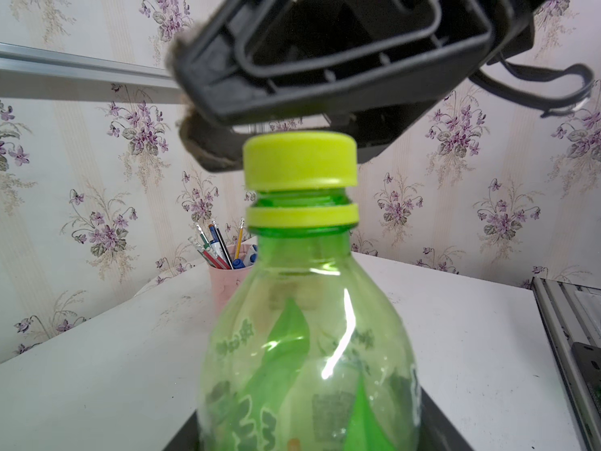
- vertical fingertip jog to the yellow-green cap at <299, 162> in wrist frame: 73 mm up.
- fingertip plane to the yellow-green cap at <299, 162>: 6 mm.
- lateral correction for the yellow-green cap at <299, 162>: 5 mm to the left.
